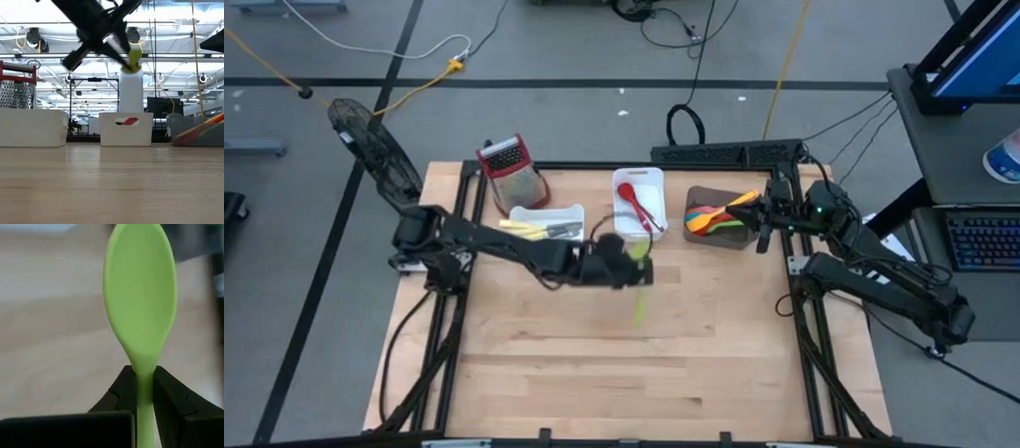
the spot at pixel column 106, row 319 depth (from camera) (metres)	0.264
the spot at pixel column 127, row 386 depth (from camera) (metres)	0.078
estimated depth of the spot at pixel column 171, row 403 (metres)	0.065
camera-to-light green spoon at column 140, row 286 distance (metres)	0.091
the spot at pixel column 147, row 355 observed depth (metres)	0.091
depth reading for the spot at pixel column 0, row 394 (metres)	0.191
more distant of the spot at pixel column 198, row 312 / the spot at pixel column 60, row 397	spot at pixel column 198, row 312
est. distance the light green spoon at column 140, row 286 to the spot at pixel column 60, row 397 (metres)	0.174
